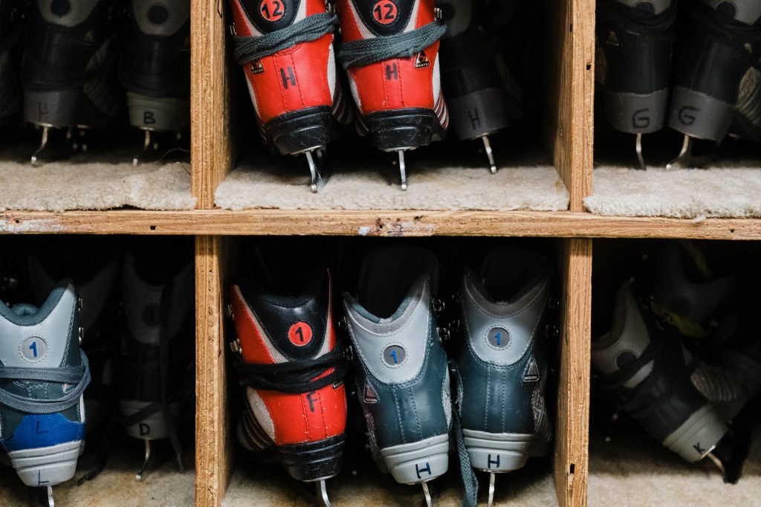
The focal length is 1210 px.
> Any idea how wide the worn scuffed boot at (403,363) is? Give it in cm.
About 8.5cm.
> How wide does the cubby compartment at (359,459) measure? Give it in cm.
Probably around 35.2cm.
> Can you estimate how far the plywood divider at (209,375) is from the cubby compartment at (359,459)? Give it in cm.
~20.9cm
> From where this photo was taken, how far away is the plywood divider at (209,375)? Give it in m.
Estimated at 1.134m.
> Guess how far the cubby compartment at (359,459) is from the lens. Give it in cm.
Roughly 125.5cm from the viewpoint.
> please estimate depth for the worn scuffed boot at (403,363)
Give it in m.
Around 1.129m.
